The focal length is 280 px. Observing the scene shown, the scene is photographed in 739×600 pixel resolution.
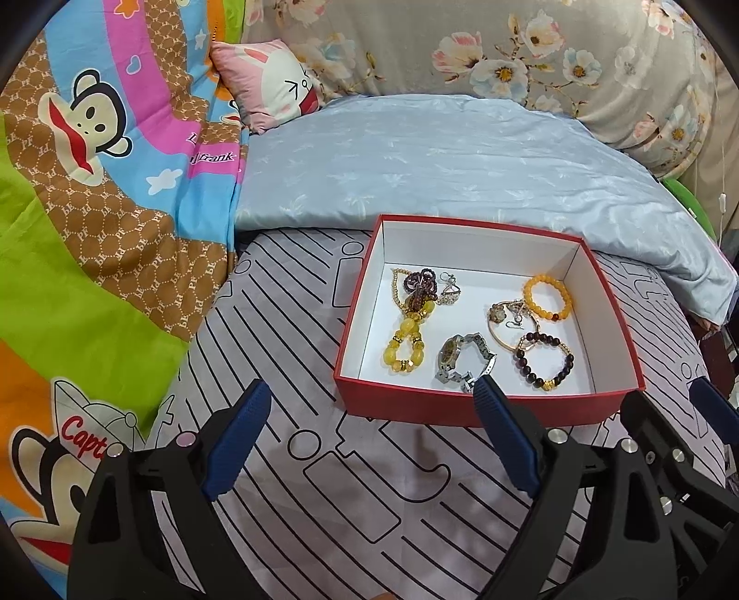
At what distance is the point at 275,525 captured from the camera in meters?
0.146

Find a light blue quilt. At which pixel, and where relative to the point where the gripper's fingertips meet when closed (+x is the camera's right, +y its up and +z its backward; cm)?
(462, 161), offset (16.2, 27.8, -30.7)

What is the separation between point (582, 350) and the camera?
0.221 m

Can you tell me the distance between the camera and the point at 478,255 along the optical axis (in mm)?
289

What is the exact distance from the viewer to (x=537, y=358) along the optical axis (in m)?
0.222

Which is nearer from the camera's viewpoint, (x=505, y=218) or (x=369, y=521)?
(x=369, y=521)

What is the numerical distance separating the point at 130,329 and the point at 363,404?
272mm

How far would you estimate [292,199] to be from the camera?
1.198ft

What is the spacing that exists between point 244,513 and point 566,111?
134.8 centimetres

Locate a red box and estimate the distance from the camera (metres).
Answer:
[443,405], 0.161 metres

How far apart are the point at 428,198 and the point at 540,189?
20.0 cm

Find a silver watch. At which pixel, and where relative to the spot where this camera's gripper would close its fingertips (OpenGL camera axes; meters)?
[464,358], offset (0.082, -0.016, -0.101)

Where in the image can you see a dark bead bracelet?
(544, 360)

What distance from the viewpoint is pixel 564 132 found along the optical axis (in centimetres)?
66.1

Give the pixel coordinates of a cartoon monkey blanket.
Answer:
[93,184]

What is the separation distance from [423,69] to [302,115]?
1.498 ft

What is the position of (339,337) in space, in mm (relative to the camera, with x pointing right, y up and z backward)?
(-27, -34, -256)

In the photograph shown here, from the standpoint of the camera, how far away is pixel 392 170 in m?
0.409

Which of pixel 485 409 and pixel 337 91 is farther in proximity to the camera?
pixel 337 91

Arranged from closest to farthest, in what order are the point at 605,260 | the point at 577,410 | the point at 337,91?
1. the point at 577,410
2. the point at 605,260
3. the point at 337,91

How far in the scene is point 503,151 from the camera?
0.487 meters

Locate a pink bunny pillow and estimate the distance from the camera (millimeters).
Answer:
(273, 93), 624 millimeters

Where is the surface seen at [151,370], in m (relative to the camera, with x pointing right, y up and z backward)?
(-0.238, -0.077, -0.235)
